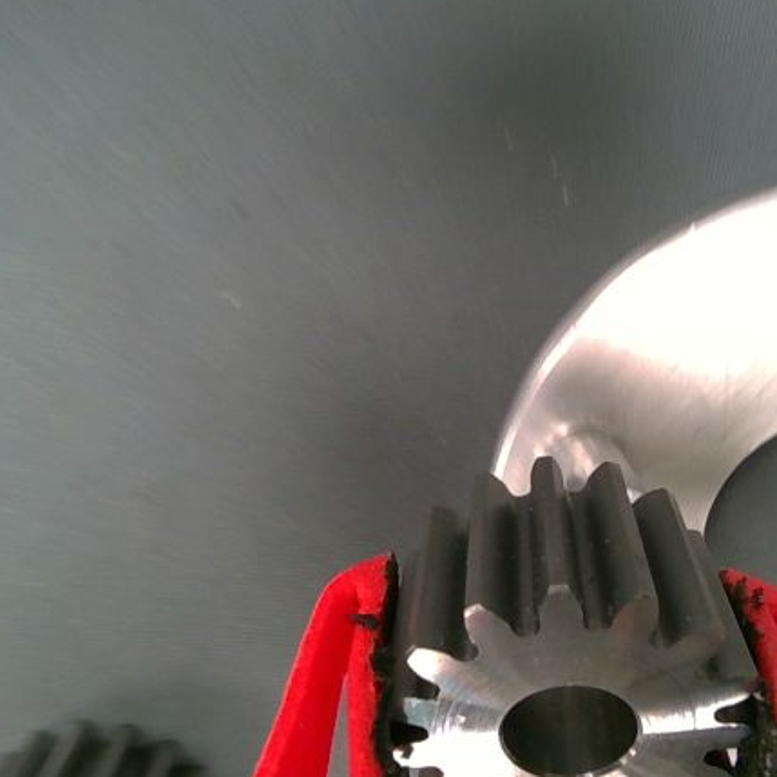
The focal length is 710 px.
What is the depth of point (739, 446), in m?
0.135
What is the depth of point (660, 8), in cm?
11.1
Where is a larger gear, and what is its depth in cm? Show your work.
Pixel: (576, 678)
Edges: (397, 652), (747, 652)
Apparent size = 747 - 397 = 350 px
True size ~ 3.8 cm
Distance from the camera = focal length * true size / apparent size = 710 * 3.8 / 350 = 7.7 cm
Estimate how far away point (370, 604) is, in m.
0.081
